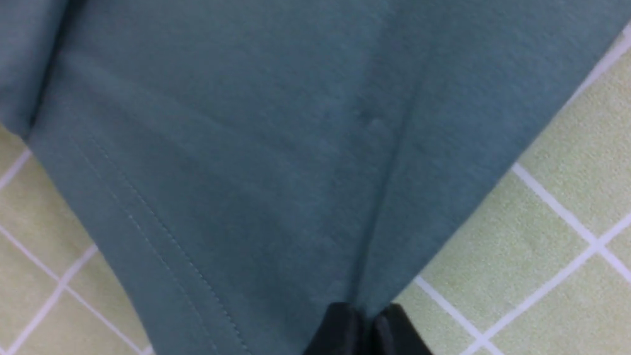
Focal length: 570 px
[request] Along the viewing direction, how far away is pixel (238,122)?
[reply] 0.190 metres
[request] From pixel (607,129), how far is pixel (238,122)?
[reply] 0.114 metres
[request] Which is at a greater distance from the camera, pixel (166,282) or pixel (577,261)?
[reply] pixel (166,282)
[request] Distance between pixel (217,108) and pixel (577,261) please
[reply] 0.125 metres
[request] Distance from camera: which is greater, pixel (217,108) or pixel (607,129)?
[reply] pixel (217,108)
